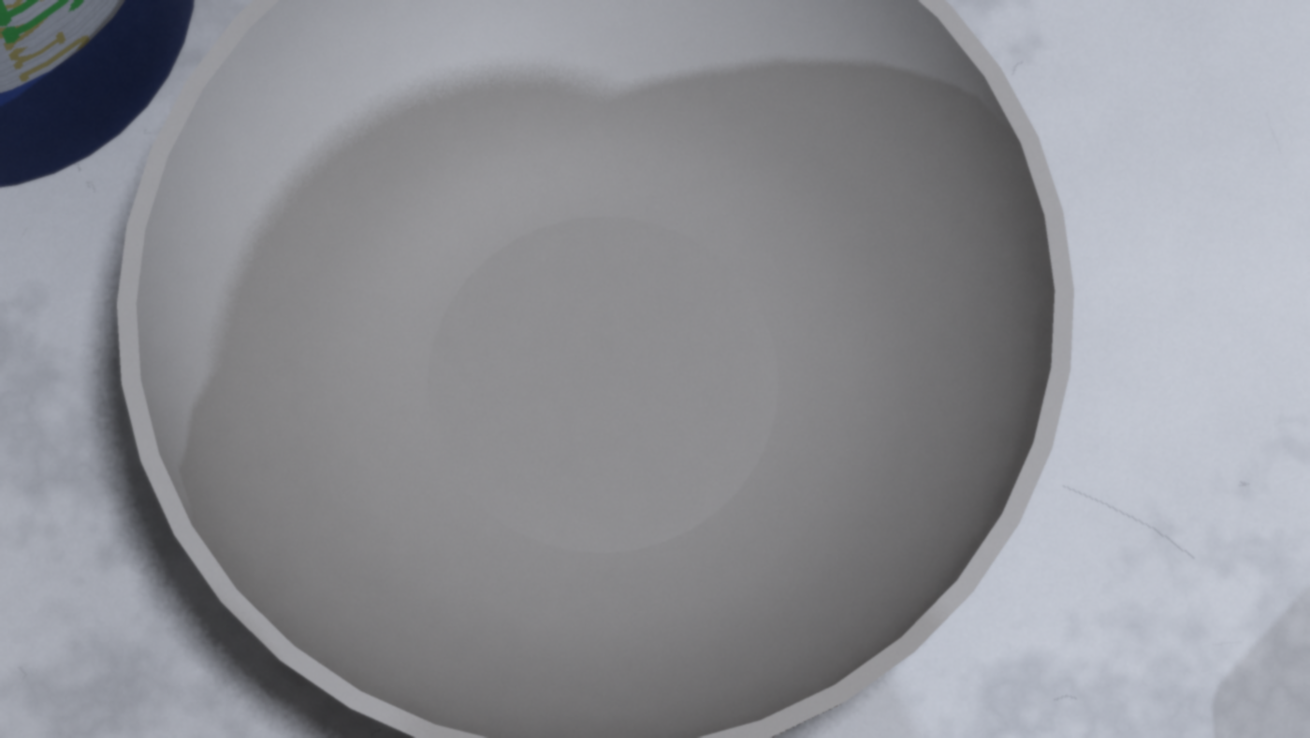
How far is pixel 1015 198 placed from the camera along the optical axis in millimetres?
588

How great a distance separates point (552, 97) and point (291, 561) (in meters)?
0.093

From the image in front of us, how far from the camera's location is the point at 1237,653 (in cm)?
60.6

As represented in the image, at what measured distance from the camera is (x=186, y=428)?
0.585 metres

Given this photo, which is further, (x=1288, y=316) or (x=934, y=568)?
(x=1288, y=316)

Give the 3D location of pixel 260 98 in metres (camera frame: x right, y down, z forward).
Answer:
(-0.064, -0.044, 0.600)

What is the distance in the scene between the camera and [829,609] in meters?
0.592

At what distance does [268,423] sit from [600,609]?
6.2 centimetres

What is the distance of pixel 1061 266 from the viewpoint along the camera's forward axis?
57.4 centimetres

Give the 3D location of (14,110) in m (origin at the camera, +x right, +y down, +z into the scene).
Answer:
(-0.104, -0.042, 0.603)

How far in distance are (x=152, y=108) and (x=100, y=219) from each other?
0.022 m

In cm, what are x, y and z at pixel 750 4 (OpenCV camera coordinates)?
(1.6, -6.0, 61.2)

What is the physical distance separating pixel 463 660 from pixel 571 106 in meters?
0.098

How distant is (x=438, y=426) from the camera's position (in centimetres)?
61.5

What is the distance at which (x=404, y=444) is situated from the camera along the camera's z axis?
0.614m

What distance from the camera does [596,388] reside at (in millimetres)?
617

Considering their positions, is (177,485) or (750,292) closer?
(177,485)

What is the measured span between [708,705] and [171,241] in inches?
4.43

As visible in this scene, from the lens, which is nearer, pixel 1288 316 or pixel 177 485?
pixel 177 485

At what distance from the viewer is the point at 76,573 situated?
0.613 m

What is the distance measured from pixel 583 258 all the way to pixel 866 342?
0.050 meters
